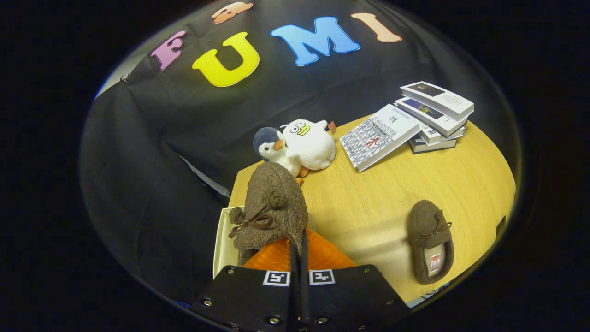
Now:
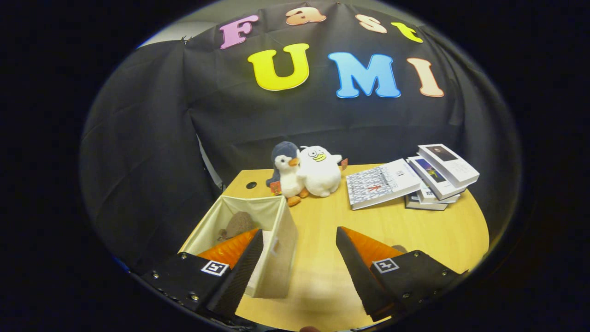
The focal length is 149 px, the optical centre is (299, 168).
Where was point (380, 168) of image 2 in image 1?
[370, 119]
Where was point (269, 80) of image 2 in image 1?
[223, 76]
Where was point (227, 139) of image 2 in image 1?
[210, 147]
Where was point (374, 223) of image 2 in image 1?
[387, 180]
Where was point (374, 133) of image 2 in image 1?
[349, 90]
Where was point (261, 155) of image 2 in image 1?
[249, 149]
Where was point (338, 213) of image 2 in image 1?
[345, 180]
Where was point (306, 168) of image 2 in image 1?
[294, 146]
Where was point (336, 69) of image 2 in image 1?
[284, 43]
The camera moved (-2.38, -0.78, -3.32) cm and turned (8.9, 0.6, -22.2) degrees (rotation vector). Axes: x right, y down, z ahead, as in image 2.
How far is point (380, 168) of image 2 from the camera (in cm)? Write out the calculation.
In image 1: (370, 119)
Lens distortion: too large to triangulate
Depth ≈ 50.2 cm
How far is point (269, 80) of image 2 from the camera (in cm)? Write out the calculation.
In image 1: (223, 76)
Lens distortion: too large to triangulate
Depth ≈ 56.1 cm
